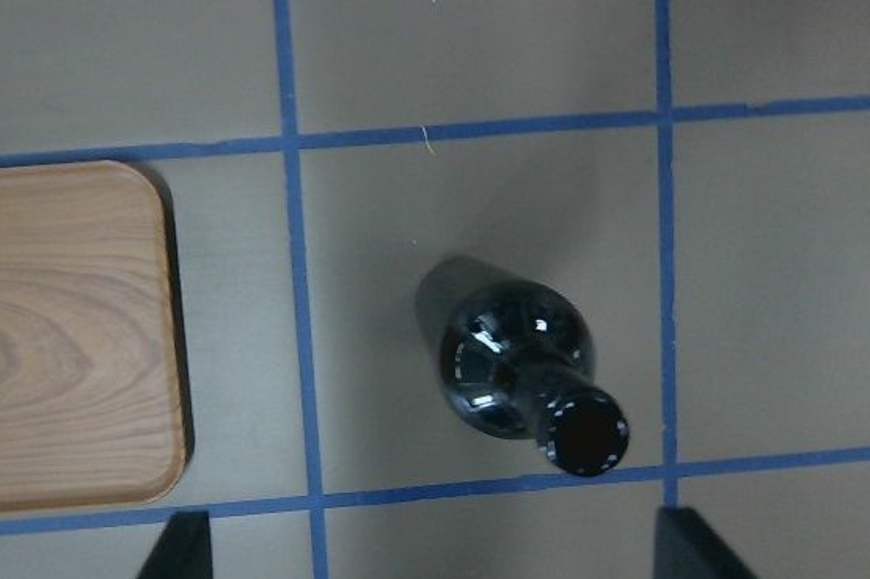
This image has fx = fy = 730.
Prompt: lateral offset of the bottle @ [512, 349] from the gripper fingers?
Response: 1.9 inches right

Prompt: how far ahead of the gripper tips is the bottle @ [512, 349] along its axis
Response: around 6.0 inches

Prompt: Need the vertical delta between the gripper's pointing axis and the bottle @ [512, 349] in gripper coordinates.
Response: 0.2 inches up

